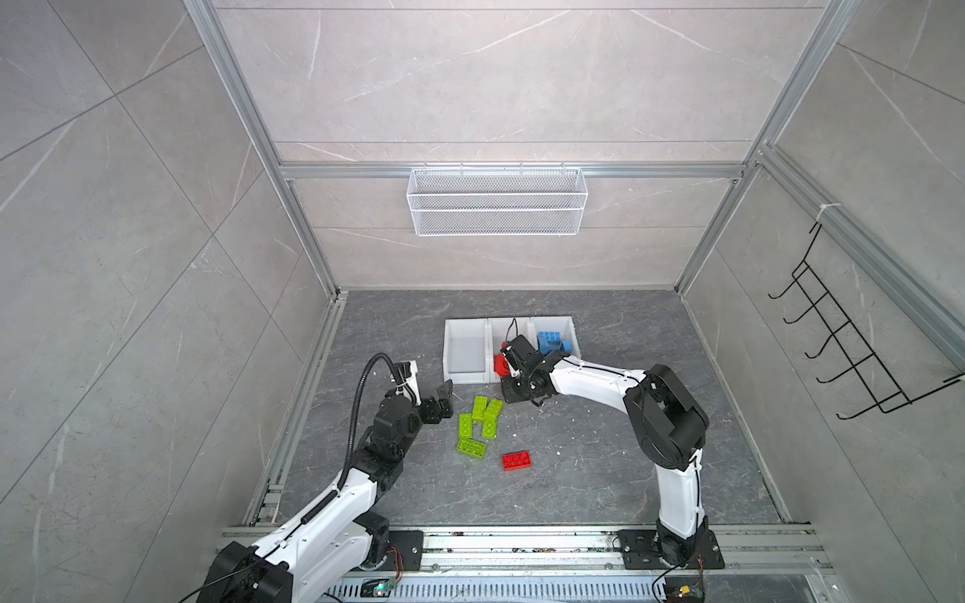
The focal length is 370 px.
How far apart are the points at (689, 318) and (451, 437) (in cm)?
87.7
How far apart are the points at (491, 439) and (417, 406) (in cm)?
25.2
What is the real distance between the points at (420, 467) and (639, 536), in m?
0.497
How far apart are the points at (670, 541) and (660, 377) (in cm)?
33.7
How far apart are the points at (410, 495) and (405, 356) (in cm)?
38.2
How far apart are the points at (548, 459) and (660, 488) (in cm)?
30.2
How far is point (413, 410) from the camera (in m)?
0.730
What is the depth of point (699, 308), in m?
1.220
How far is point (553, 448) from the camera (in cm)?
89.0
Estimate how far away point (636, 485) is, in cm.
83.8
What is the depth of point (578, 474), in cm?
85.4
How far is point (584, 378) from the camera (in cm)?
62.7
